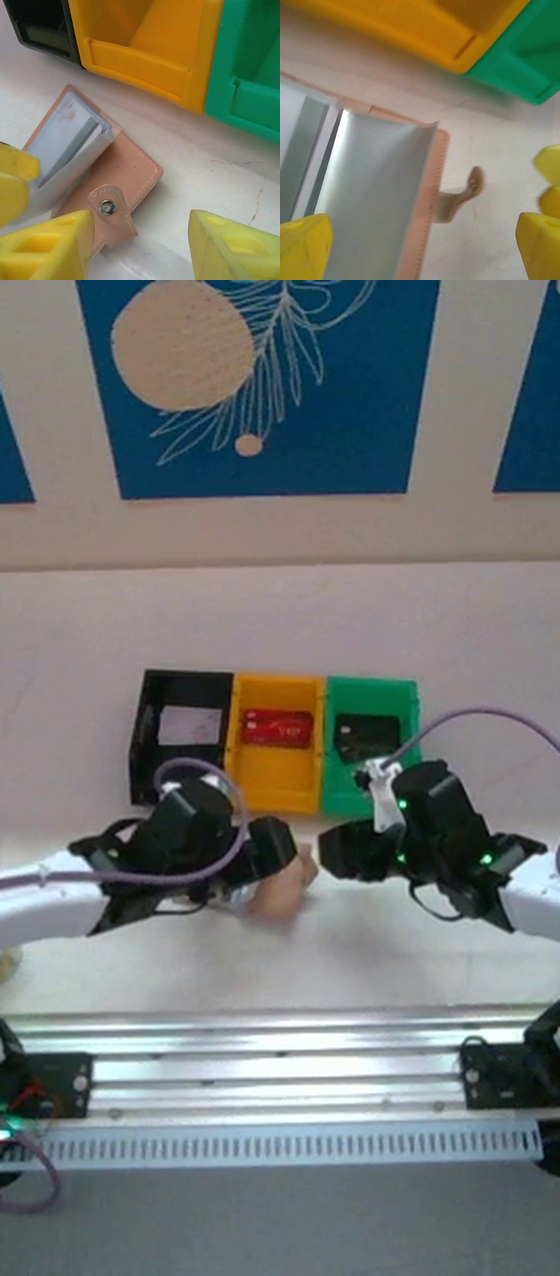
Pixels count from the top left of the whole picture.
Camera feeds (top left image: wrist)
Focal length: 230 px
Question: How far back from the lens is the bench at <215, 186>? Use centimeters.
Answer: The estimated depth of the bench at <215, 186> from the camera is 15.7 cm.

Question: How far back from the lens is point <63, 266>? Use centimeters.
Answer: The estimated depth of point <63, 266> from the camera is 6.1 cm.

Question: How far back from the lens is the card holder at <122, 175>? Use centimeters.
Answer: The estimated depth of the card holder at <122, 175> from the camera is 17.2 cm.

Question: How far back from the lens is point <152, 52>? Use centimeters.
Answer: The estimated depth of point <152, 52> from the camera is 20.8 cm.

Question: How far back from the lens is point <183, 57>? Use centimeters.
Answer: The estimated depth of point <183, 57> from the camera is 19.2 cm.

